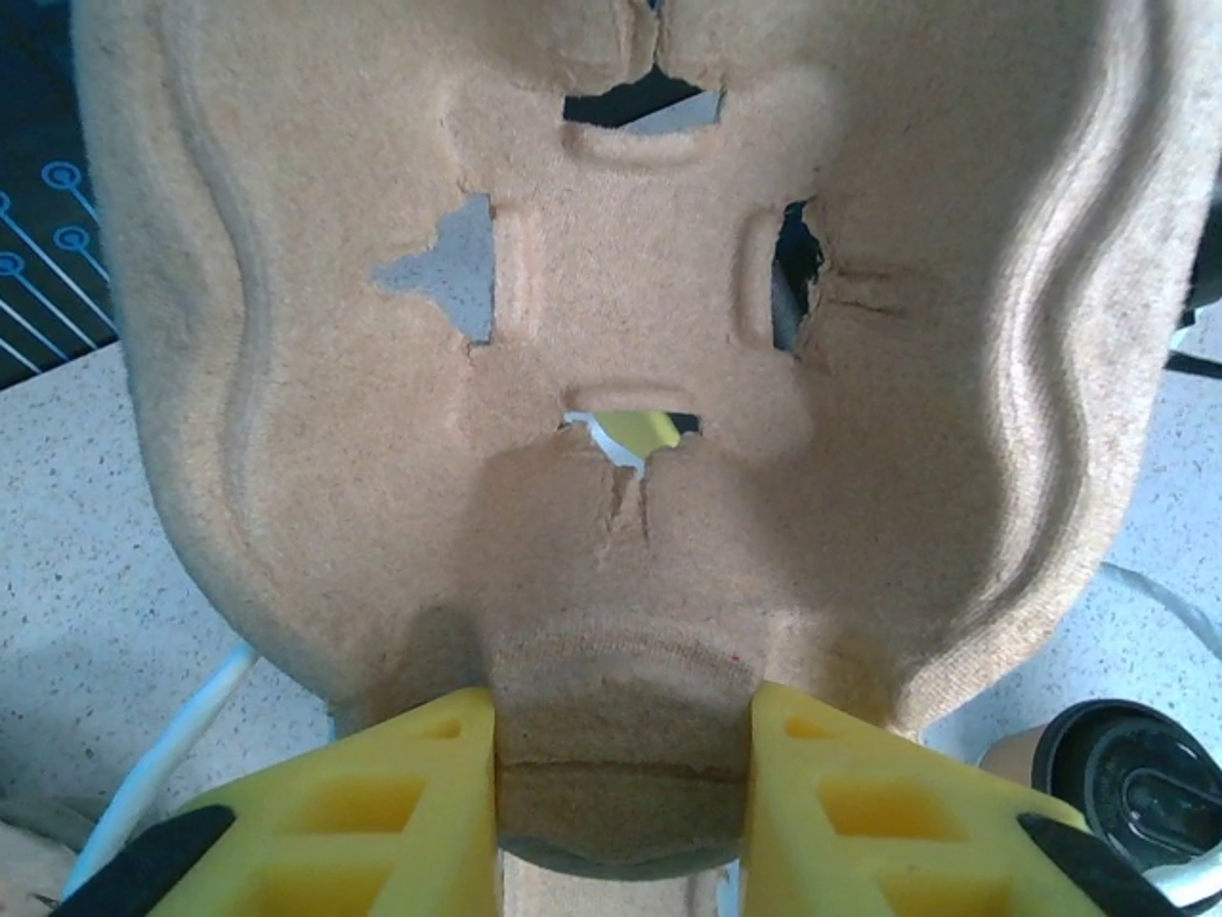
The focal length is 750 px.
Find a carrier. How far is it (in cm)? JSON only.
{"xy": [611, 287], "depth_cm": 11.7}
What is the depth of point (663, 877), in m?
0.09
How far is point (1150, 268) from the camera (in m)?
0.07
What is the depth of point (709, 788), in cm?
8.7
